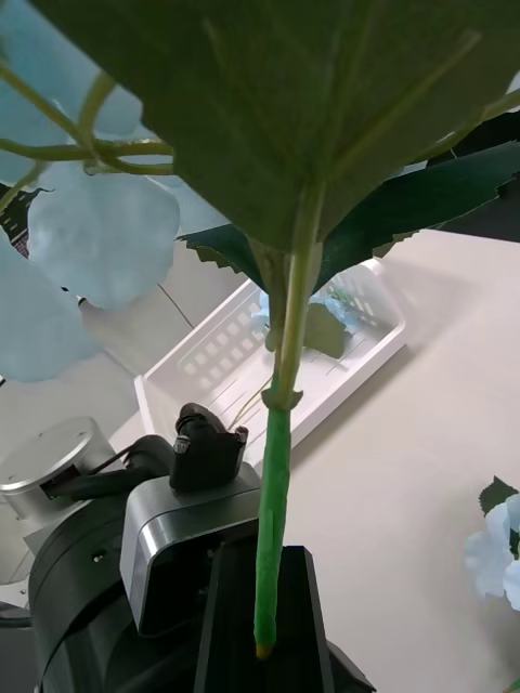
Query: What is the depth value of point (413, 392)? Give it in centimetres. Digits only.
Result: 50
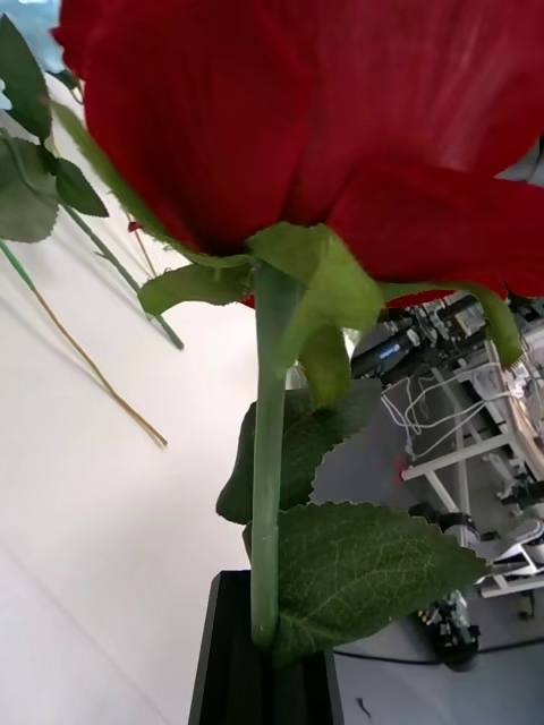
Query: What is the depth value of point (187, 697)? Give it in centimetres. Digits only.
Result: 28
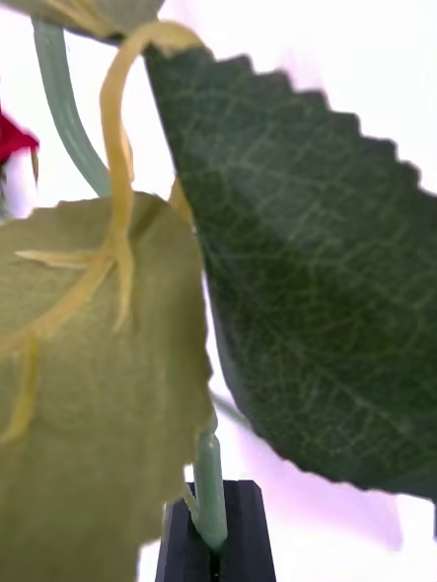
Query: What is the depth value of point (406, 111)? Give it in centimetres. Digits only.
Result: 31
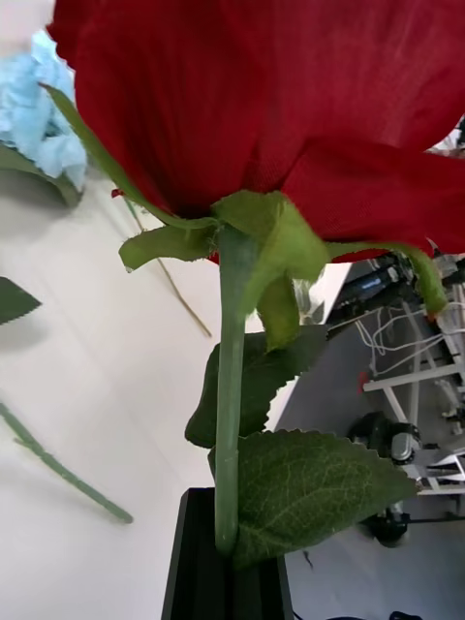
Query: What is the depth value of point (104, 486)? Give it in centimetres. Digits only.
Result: 28
